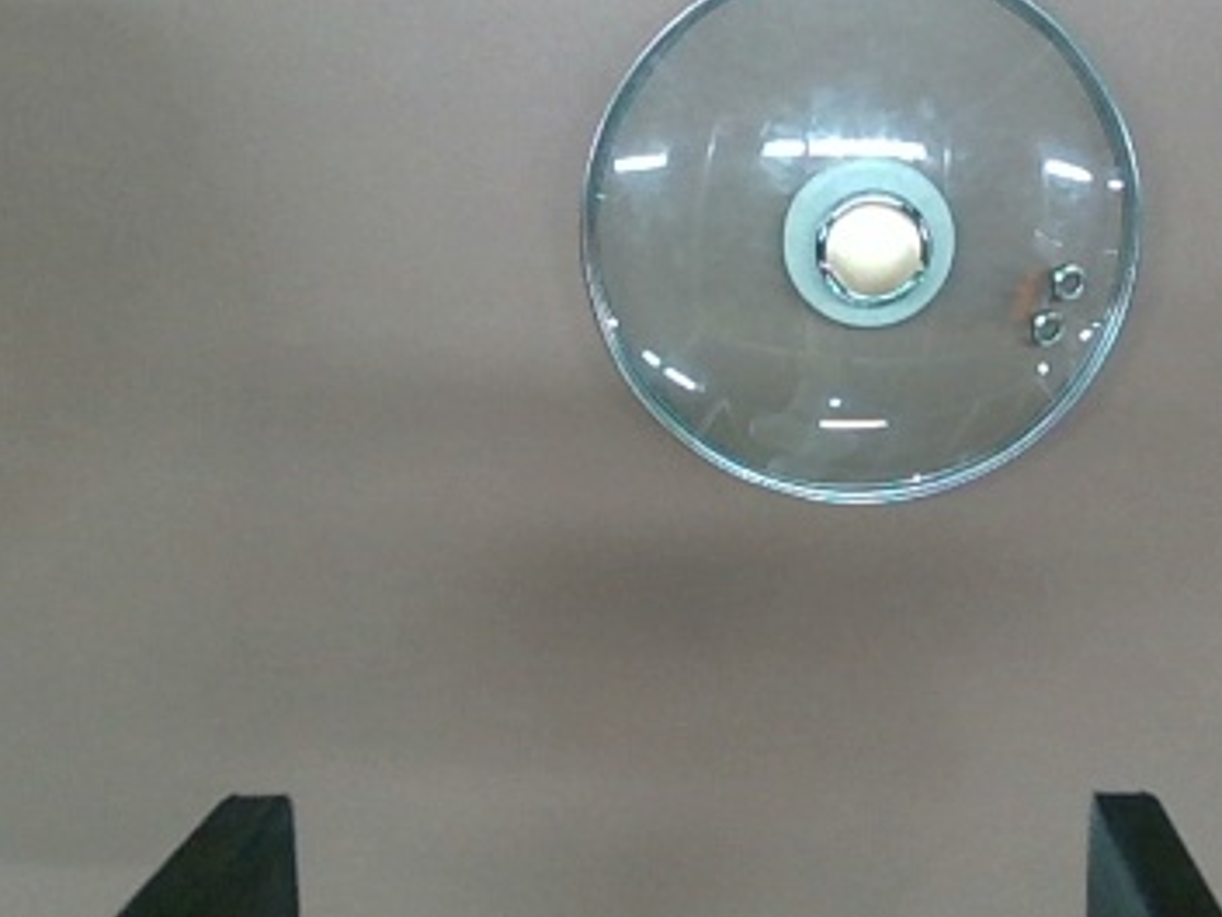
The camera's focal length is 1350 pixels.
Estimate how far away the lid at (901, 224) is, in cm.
58.0
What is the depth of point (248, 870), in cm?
13.7
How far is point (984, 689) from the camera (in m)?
0.616
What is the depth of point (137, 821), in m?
0.624
